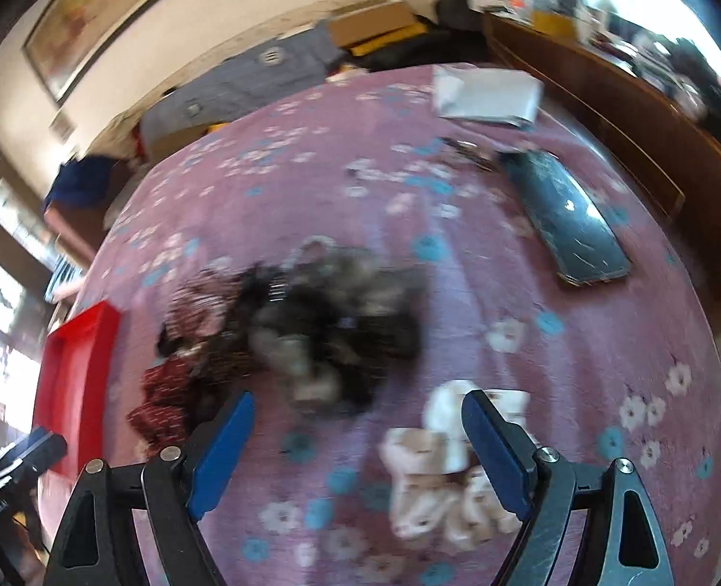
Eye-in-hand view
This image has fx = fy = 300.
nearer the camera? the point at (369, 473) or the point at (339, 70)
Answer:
point at (369, 473)
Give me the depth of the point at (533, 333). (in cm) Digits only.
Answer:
16.8
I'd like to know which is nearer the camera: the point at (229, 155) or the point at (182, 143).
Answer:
point at (229, 155)
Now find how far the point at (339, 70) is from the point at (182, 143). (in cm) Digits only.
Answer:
101.5
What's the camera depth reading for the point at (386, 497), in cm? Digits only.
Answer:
14.0
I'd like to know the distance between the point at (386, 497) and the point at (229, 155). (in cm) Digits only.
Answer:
53.1
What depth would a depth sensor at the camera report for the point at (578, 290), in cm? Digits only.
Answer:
17.2
